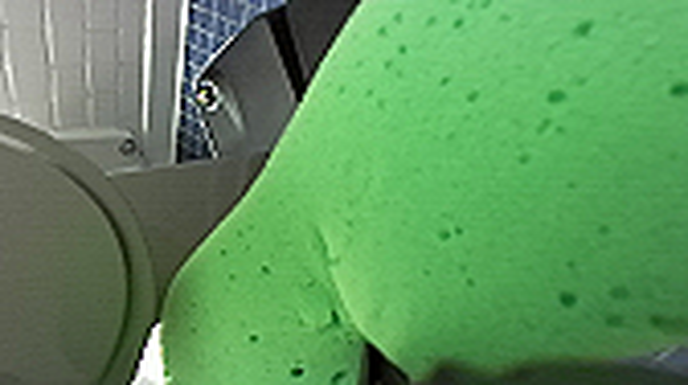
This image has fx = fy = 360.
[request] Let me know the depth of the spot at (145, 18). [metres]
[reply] Close to 1.046 metres.
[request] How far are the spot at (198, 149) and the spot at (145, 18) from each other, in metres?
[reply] That's roughly 0.406 metres.
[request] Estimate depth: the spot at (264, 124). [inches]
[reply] Close to 23.2 inches.
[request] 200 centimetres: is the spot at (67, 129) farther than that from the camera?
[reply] No
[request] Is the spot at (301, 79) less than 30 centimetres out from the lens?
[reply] No
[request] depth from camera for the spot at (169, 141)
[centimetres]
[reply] Roughly 119.4 centimetres from the viewpoint.
